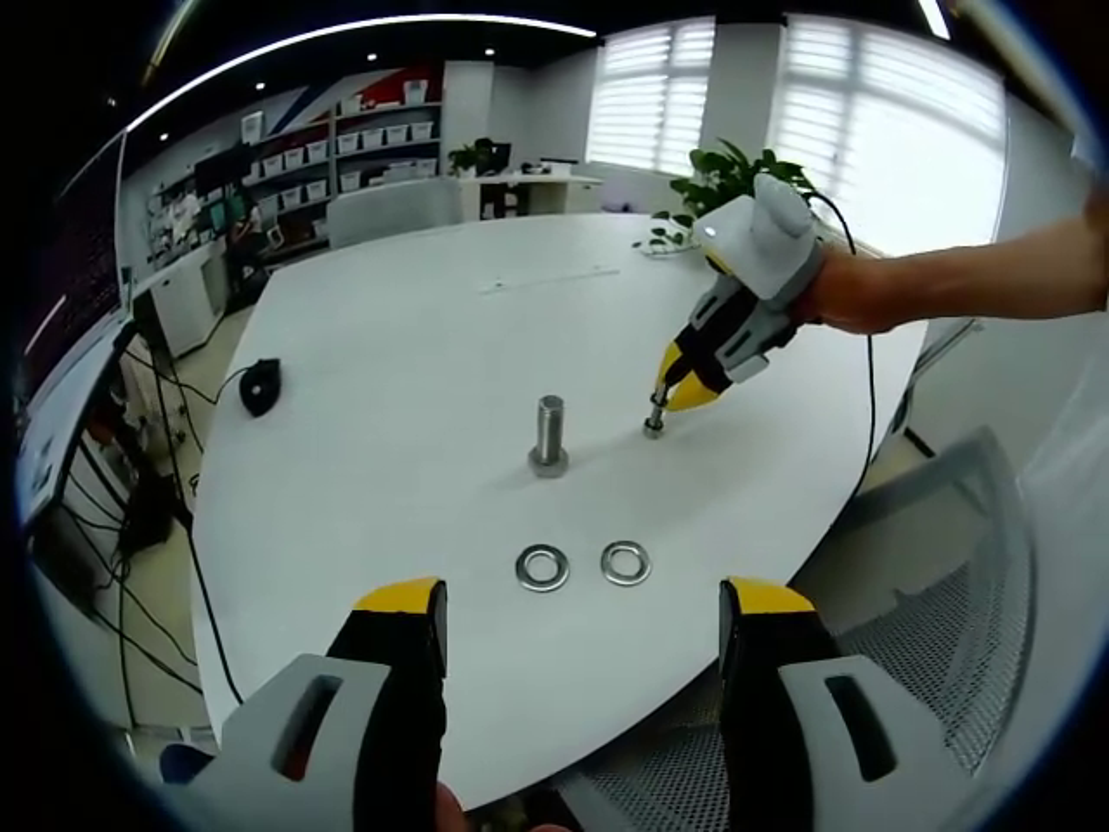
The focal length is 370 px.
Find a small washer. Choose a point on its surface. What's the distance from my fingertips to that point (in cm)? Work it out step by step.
Where the fingertips would meet: at (582, 597), depth: about 11.6 cm
Small washer: at (541, 585), depth: about 22.9 cm
Ahead = object depth - fingertip depth = 22.9 - 11.6 = 11.3 cm
Right of the fingertips: about -2.4 cm
Down from the fingertips: about 4.8 cm
Straight-line distance = sqrt(ahead^2 + right^2 + down^2) = sqrt(11.3^2 + (-2.4)^2 + 4.8^2) = 12.5 cm
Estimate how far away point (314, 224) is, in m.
2.758
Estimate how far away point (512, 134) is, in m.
3.327
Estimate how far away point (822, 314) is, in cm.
21.3
